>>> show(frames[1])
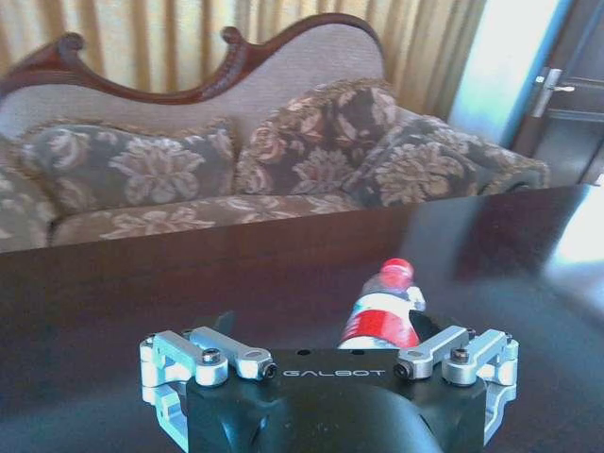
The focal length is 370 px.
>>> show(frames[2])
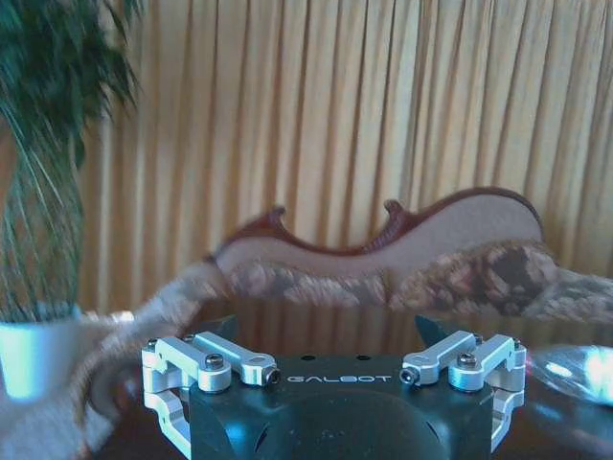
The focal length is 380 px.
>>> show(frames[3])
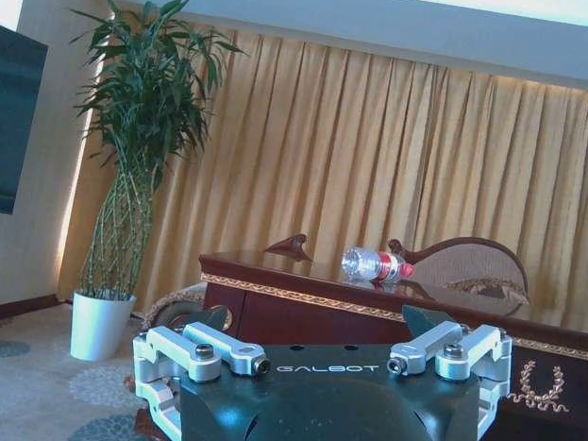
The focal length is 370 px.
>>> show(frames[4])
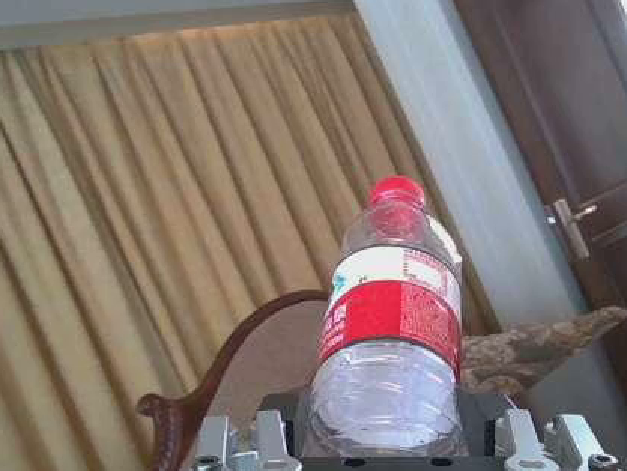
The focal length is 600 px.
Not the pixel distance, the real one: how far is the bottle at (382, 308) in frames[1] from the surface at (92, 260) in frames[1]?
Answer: 31.2 cm
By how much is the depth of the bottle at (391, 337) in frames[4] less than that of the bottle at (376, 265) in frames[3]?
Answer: 53.7 cm
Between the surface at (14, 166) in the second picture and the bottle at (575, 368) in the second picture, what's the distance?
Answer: 187.2 cm
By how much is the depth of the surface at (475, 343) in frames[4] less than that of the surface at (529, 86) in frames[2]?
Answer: 66.2 cm
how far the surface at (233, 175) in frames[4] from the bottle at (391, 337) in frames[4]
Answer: 252.0 cm
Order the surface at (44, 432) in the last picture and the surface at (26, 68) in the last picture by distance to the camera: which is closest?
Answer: The surface at (44, 432) in the last picture
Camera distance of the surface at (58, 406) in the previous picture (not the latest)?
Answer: 154.1 cm
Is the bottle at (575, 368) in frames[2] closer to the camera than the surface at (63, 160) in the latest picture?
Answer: Yes
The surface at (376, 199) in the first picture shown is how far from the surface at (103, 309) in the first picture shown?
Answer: 113.7 cm
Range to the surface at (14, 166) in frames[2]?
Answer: 149.8 cm
